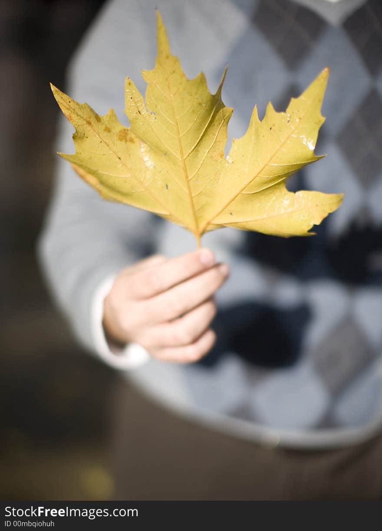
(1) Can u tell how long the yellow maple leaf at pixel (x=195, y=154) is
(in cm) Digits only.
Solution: 21
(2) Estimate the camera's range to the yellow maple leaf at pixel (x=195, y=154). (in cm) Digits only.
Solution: 40
